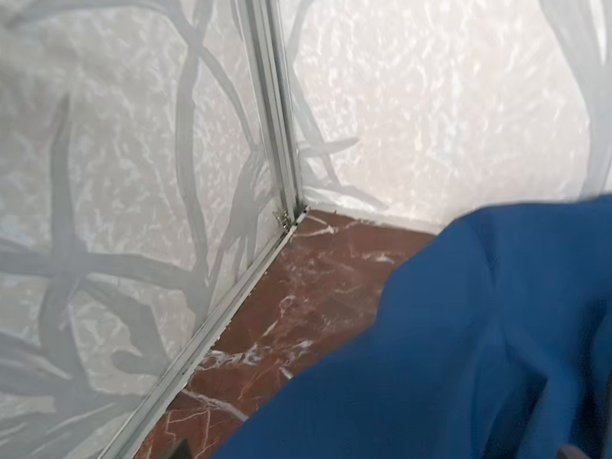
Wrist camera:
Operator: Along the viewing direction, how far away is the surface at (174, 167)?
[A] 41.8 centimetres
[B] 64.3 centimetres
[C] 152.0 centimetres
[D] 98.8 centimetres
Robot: A
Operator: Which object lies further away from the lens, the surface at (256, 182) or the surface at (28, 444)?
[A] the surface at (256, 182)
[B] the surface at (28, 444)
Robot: A
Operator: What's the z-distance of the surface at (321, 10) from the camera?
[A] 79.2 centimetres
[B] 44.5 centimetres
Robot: B
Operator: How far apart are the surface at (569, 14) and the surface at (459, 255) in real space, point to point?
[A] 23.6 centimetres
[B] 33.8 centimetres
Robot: A
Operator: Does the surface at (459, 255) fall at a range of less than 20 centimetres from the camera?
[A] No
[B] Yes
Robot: A
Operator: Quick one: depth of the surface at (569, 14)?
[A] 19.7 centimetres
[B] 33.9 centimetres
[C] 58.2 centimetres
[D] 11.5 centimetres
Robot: B
